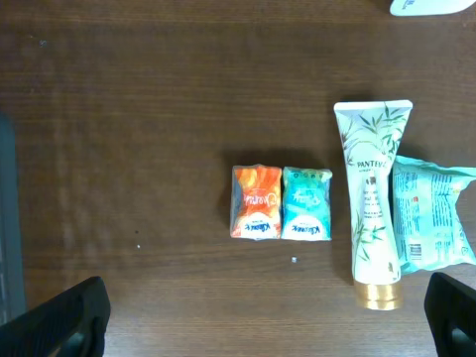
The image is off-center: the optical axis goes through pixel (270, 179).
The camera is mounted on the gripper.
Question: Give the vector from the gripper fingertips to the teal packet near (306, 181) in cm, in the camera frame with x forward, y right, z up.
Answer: [23.0, 3.8, 3.1]

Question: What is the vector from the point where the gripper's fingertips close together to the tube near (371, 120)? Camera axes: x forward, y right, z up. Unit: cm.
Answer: [22.6, 10.2, 9.3]

